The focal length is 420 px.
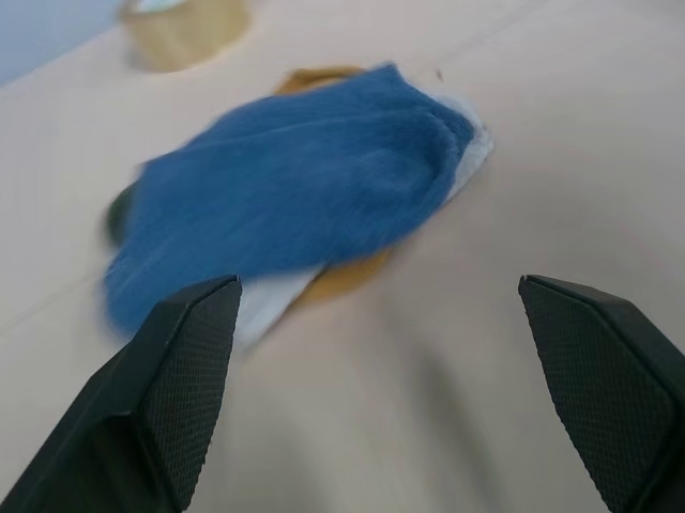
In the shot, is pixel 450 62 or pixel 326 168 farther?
pixel 450 62

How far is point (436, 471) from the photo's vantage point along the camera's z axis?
0.415ft

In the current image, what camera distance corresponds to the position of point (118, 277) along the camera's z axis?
18.4 cm

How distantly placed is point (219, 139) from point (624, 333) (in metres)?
0.20

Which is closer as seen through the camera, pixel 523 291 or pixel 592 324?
pixel 592 324

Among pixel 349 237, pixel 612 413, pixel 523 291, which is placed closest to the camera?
pixel 612 413

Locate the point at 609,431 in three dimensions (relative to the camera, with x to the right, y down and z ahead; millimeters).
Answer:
(44, 29, 69)

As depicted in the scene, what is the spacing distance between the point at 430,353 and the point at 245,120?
15.6 centimetres

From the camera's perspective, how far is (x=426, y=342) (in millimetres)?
153

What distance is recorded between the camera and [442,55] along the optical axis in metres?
0.26

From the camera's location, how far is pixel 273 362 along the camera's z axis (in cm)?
16.6

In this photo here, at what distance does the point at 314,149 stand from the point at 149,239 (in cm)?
8.6

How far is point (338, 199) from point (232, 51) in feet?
0.82

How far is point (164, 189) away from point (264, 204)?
5.6 centimetres

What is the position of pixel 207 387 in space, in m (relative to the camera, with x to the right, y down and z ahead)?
(-0.026, 0.024, 0.078)

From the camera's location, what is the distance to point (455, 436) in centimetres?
13.1

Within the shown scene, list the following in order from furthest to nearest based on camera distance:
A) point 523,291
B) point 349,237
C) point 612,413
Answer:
1. point 349,237
2. point 523,291
3. point 612,413

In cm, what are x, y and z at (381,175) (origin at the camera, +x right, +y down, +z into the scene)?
(1.6, -3.5, 17.8)

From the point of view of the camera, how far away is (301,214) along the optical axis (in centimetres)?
17.6

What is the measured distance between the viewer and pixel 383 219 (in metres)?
0.17

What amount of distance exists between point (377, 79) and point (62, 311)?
0.20m

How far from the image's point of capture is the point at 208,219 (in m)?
0.19

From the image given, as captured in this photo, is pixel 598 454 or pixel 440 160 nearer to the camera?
pixel 598 454
